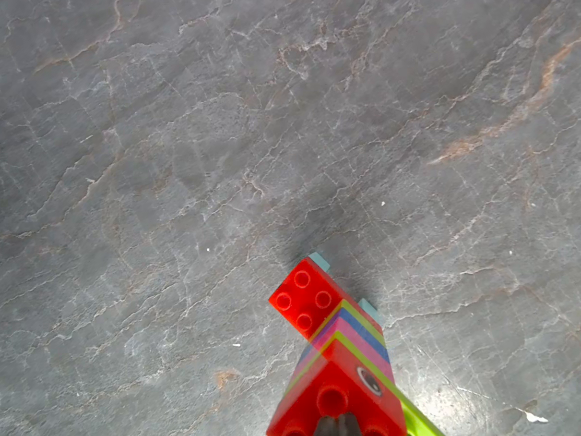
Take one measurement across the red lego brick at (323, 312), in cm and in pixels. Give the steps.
Actual size: about 3.3 cm
Edges: (302, 335), (344, 292)
Size in the image = sqrt((344 - 302)^2 + (335 - 292)^2) = 60 px
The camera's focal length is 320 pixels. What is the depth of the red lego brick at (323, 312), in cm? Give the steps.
Distance = focal length * actual size / size in the image = 320 * 3.3 / 60 = 17.6 cm
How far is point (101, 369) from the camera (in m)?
0.255
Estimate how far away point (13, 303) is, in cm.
25.9
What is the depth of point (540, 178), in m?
0.230
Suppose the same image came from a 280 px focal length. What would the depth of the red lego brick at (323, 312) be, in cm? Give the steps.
Distance = focal length * actual size / size in the image = 280 * 3.3 / 60 = 15.4 cm
